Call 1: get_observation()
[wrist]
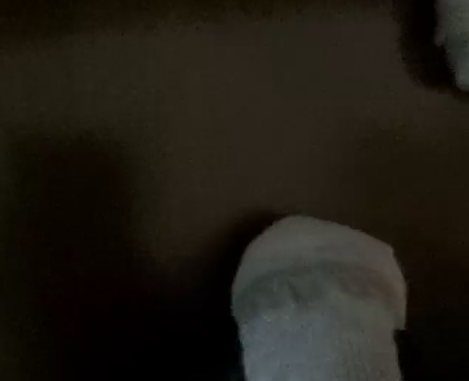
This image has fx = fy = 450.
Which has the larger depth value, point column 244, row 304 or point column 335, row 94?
point column 335, row 94

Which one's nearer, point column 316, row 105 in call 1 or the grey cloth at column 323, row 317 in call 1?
the grey cloth at column 323, row 317 in call 1

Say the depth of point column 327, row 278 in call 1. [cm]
10.4 centimeters

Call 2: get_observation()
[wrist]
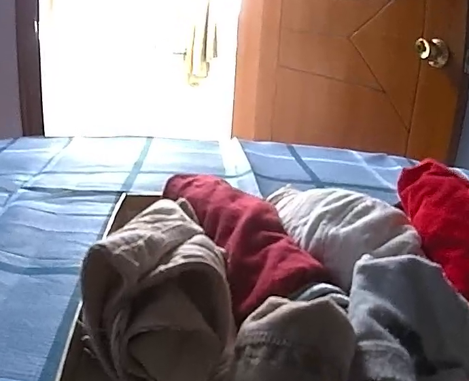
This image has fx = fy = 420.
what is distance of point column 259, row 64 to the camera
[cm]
138.2 centimeters

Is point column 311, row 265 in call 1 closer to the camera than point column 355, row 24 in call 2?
yes

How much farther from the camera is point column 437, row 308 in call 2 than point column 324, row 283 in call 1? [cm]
7.9 centimeters

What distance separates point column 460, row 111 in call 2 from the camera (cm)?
80.7 centimeters

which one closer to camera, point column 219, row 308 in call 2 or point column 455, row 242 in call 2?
point column 219, row 308 in call 2

